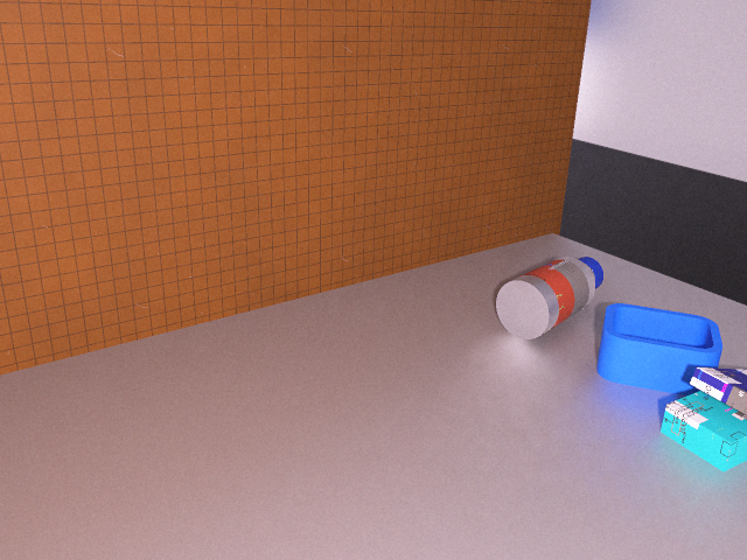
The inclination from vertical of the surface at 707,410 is 90°.
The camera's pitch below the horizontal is 23°.
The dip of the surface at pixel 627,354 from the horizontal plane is 90°.
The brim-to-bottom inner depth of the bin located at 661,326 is 2.8 cm.
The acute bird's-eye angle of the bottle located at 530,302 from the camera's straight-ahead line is 42°.
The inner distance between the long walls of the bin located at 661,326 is 5.0 cm.
